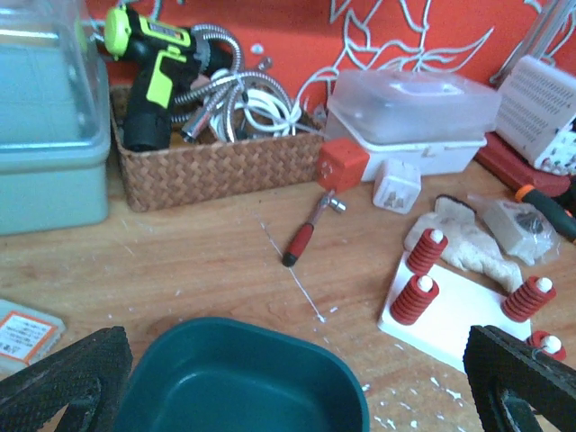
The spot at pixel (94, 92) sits 0.335 meters from the camera.
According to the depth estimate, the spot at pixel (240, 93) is 0.451 meters from the camera.
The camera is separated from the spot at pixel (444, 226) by 0.491 meters.
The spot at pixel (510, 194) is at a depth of 0.641 meters.
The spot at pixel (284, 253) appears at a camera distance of 0.427 meters.
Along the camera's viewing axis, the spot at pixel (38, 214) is 0.356 meters out.
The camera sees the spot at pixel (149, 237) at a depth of 0.405 meters.
